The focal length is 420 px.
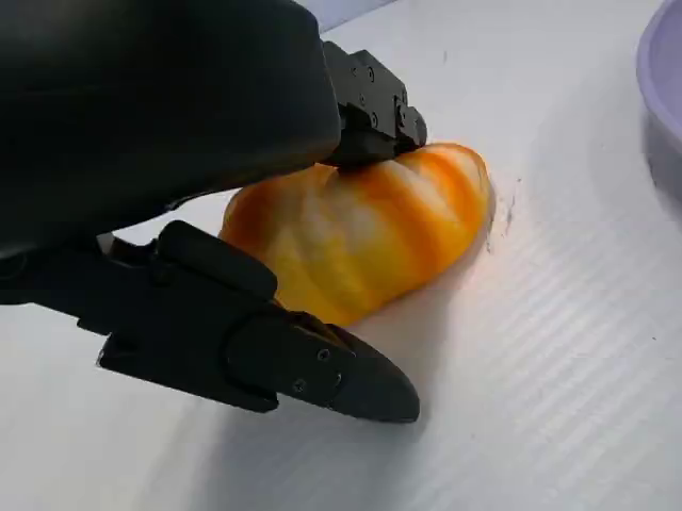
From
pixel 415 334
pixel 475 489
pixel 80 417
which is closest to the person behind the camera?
pixel 475 489

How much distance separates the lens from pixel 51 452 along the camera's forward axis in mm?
192

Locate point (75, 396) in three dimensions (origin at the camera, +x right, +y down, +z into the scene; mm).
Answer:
(-140, 72, 213)

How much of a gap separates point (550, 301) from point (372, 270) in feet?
0.184

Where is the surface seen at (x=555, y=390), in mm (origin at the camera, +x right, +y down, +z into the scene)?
(56, 36, 112)

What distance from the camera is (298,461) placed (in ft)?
0.436

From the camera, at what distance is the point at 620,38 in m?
0.202

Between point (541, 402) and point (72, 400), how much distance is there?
0.720ft

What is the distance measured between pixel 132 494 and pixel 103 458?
1.19 inches

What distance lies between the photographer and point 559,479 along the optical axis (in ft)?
0.323

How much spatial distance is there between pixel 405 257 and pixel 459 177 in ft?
0.118

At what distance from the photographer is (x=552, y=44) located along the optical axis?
0.227 meters

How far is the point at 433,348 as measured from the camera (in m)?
0.137

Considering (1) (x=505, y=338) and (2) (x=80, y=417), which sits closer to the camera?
(1) (x=505, y=338)

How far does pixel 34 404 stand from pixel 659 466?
0.276 meters

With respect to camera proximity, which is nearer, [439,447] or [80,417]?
[439,447]

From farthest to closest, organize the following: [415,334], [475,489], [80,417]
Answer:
1. [80,417]
2. [415,334]
3. [475,489]

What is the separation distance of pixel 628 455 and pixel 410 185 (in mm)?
93

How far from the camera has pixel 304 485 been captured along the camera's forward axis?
4.98 inches

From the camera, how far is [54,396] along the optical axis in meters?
0.222

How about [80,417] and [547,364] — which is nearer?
[547,364]

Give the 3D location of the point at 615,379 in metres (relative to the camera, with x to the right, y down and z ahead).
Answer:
(0.069, 0.032, 0.107)

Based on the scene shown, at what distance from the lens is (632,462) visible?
0.095 m
